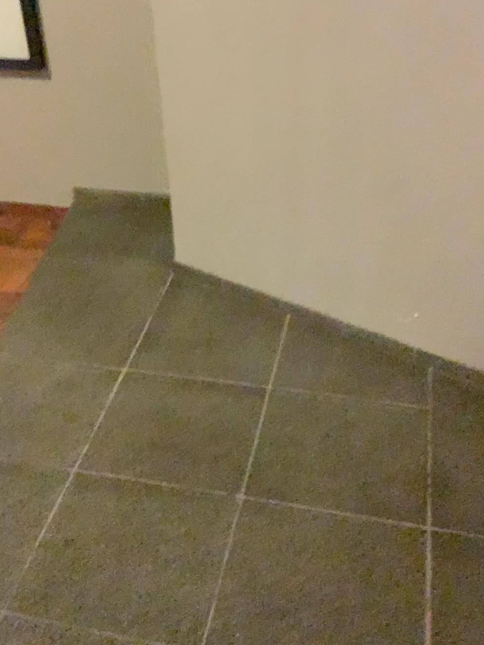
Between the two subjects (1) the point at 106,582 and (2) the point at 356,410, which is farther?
(2) the point at 356,410

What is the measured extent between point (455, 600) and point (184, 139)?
1989 mm

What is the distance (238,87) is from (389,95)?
0.61 m

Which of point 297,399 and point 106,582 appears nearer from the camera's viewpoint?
point 106,582

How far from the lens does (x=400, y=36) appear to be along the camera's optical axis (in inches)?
97.3

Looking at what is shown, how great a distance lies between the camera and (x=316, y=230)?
3073 mm

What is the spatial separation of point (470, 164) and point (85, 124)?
7.22 ft

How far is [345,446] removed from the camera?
2726mm

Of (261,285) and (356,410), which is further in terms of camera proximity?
(261,285)

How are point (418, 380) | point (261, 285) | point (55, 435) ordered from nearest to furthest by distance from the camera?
point (55, 435)
point (418, 380)
point (261, 285)

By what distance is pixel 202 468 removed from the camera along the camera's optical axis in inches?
104

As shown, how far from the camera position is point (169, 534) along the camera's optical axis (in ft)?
7.96

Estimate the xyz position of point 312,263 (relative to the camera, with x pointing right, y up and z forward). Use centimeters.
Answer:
(28, 24, 317)

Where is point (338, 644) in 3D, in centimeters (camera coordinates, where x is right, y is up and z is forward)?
(25, -86, 213)

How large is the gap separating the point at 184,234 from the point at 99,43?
1.09 m

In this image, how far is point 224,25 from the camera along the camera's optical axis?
282 cm

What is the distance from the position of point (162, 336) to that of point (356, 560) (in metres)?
1.28

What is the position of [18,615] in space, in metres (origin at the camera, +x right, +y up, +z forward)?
(-0.63, -0.82, 2.20)

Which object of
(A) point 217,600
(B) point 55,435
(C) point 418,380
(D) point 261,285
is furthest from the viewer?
(D) point 261,285

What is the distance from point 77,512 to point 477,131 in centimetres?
175

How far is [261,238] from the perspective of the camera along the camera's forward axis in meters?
3.26

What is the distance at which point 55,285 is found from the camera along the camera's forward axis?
3564 mm

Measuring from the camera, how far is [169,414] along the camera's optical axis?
9.41 ft
